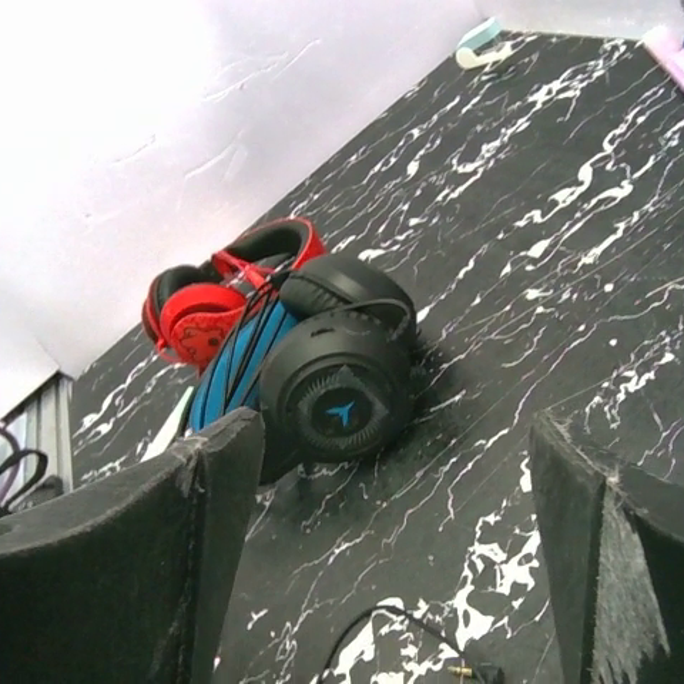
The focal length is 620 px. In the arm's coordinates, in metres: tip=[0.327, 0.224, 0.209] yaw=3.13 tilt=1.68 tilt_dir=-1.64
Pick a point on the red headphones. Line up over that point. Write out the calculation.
Red headphones: pixel (198, 295)
Going straight down, the gripper lands at: (619, 675)
Error right in the image ≈ -0.271 m
Error up in the image ≈ 0.333 m
Image right, in the arm's axes = (cos(yaw), sin(yaw)) = (cos(3.13), sin(3.13)) = (-1.000, 0.012)
Image up, in the arm's axes = (-sin(yaw), cos(yaw)) = (-0.012, -1.000)
Move = error right · image right + error up · image up = -0.271 · (-1.000, 0.012) + 0.333 · (-0.012, -1.000) = (0.267, -0.336) m
Target = tip + move = (0.327, 0.224) + (0.267, -0.336) = (0.594, -0.112) m
Length of the move = √(0.267² + (-0.336)²) = 0.429 m
Lined up before the move (within 0.02 m)? 0.429 ≥ 0.02, so no
